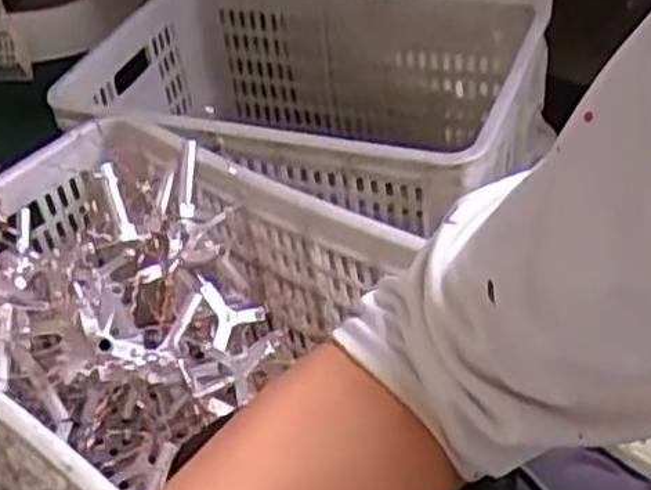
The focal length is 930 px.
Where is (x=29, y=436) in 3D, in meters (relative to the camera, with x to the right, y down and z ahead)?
(-0.210, 0.136, 0.655)

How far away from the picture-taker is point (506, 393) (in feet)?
1.11

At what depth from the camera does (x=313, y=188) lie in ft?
2.87

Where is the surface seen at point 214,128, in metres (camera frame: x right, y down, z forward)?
(-0.105, -0.111, 0.875)

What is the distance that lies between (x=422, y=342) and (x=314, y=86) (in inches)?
31.48

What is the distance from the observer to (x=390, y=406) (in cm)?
34.8

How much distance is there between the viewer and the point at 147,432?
2.990ft

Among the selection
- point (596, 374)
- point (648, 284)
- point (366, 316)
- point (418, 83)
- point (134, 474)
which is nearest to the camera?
point (648, 284)

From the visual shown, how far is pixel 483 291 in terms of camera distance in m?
0.32

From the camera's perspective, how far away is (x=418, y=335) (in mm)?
344

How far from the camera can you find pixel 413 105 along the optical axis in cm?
111.9

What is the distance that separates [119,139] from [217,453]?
0.60m

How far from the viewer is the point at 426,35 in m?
1.05

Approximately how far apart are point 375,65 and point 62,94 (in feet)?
1.18

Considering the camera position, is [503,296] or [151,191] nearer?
[503,296]

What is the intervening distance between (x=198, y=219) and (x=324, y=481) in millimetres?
537

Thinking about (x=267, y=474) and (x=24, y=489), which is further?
(x=24, y=489)

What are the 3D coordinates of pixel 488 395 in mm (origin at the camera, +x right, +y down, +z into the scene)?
(59, 54, 339)

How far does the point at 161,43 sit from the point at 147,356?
410 mm

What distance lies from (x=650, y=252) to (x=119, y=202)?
609 millimetres

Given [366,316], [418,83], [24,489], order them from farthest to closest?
[418,83] > [24,489] > [366,316]

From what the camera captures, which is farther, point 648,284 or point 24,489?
point 24,489

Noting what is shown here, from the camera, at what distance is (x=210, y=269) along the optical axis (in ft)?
2.72
